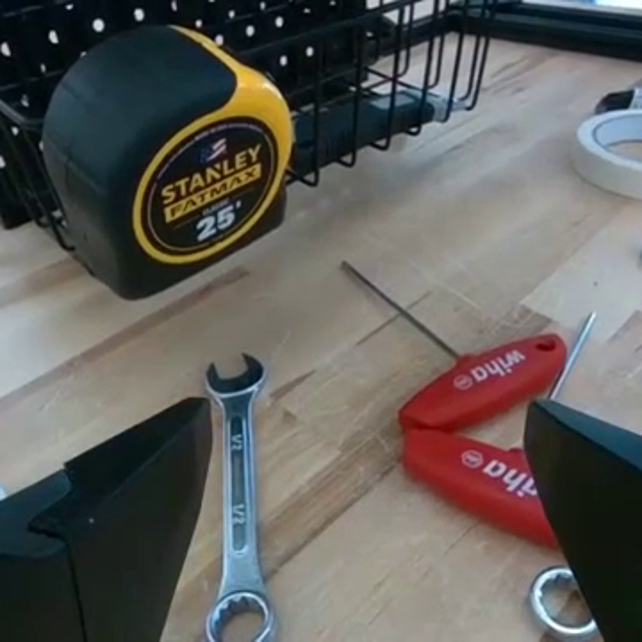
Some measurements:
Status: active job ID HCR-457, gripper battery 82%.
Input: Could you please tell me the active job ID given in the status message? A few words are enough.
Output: HCR-457
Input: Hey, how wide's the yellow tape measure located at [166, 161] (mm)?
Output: 86 millimetres
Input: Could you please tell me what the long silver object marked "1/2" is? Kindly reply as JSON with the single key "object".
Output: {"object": "combination wrench"}
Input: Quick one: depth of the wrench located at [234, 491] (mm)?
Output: 213 millimetres
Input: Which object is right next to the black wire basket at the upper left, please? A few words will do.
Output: The Stanley tape measure
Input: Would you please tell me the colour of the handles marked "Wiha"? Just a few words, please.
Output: Red
